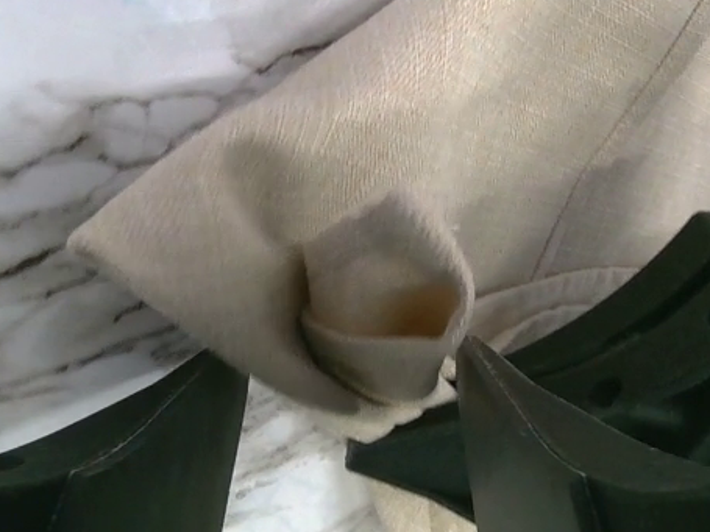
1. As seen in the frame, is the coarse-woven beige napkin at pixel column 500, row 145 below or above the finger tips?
Above
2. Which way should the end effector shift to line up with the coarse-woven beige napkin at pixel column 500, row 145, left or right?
Right
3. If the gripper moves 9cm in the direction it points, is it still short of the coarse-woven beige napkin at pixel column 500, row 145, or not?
No
